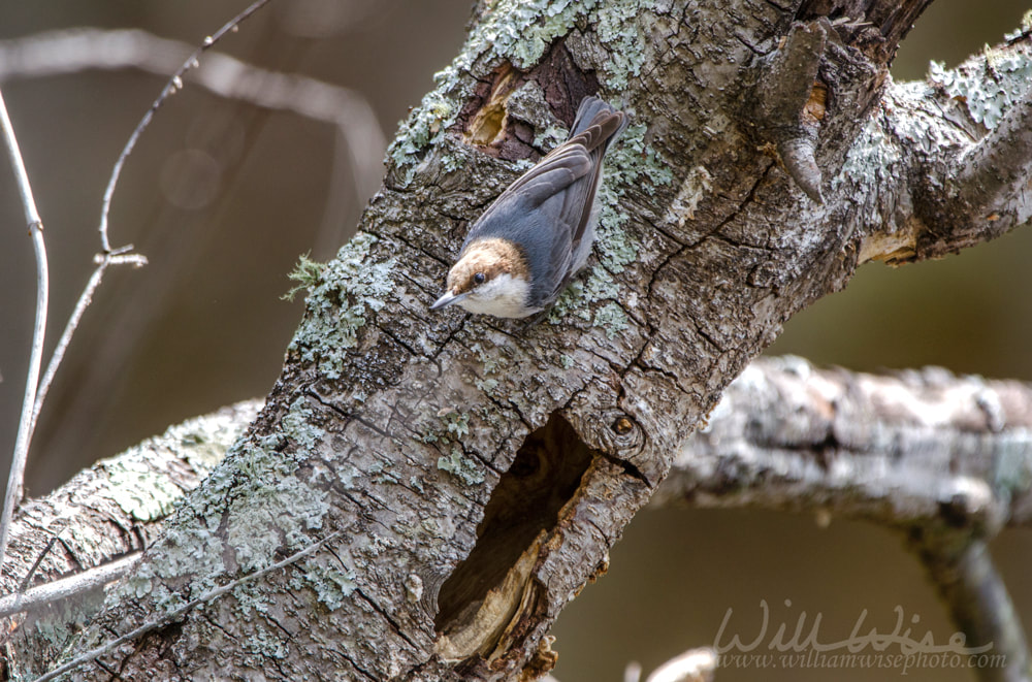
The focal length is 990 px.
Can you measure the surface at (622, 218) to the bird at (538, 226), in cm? 3.6 centimetres
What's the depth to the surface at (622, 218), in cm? 36.5 centimetres
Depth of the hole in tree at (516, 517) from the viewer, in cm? 40.7 centimetres
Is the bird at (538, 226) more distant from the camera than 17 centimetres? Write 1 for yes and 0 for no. 1
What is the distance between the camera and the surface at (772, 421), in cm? 56.8 centimetres
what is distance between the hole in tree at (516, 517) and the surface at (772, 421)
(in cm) 22.0 centimetres
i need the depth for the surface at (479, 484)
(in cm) 35.2 centimetres
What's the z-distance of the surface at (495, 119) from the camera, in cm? 37.4 centimetres
